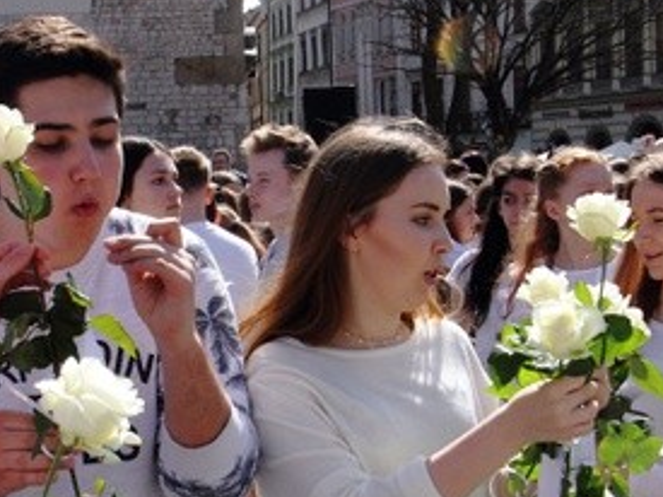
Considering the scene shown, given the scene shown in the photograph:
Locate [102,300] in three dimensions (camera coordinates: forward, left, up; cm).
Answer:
(280, 45, -10)

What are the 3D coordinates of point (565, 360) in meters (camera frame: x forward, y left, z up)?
(2.64, -0.42, -0.20)

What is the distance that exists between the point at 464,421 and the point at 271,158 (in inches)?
203

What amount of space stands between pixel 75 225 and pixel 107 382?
853 mm

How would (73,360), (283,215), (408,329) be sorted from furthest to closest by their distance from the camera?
(283,215)
(408,329)
(73,360)

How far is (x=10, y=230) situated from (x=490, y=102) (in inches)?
1428

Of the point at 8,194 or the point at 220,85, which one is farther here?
the point at 220,85

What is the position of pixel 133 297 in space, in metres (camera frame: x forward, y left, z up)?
(2.51, 0.34, -0.09)

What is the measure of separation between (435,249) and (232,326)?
20.3 inches

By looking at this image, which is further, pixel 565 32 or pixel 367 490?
pixel 565 32

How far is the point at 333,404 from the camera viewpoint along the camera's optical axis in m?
3.05

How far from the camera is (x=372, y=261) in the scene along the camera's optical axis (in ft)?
10.5

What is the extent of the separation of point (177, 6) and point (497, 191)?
1812cm

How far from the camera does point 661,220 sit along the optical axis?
4.17 m

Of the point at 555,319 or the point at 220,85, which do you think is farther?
the point at 220,85

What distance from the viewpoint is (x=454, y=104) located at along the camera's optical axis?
3749 cm

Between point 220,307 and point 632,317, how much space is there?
799mm

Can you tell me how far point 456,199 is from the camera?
8866mm

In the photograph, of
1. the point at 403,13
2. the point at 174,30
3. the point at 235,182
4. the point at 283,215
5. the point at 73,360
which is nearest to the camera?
the point at 73,360

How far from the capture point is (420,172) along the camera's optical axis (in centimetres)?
323

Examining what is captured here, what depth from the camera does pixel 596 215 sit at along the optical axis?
9.26 feet

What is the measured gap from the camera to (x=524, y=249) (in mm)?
6206

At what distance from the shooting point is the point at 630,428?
109 inches
